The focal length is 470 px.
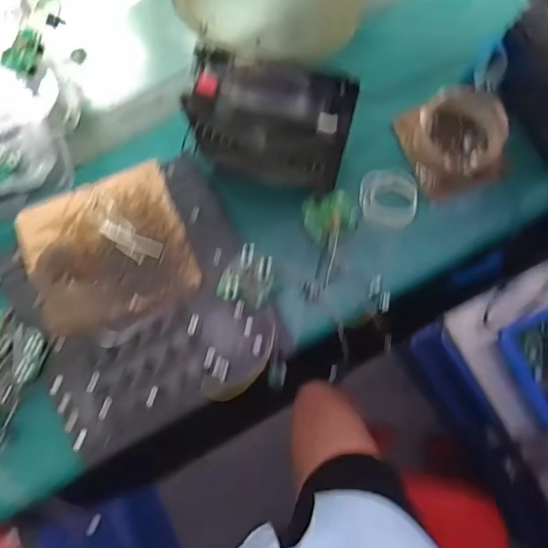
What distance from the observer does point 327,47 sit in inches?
18.64

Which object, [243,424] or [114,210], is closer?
[114,210]

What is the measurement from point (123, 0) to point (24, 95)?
0.167 meters

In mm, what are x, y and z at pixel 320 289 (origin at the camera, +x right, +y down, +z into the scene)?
(47, 16, 488)

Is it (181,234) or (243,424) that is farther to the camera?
(243,424)

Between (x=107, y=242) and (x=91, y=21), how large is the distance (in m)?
0.280

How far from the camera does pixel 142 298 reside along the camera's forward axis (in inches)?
18.83

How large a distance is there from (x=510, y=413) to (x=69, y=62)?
2.390ft

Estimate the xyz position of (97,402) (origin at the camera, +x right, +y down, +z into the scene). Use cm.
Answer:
(-17.2, 12.6, 46.2)

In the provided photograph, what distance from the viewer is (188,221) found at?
1.614 ft

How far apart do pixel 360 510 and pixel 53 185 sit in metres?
0.474

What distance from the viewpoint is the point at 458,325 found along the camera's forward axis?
2.256ft

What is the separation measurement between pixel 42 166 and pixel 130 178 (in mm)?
98

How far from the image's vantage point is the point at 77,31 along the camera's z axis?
0.557 meters

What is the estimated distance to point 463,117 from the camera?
490 mm

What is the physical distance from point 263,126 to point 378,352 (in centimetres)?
79.0

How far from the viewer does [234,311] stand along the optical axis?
18.49 inches

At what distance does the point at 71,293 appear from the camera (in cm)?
48.7

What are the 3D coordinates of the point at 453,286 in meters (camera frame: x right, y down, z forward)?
(0.236, 0.017, 0.621)

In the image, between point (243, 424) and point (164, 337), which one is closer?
point (164, 337)

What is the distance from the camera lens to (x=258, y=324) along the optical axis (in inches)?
18.57
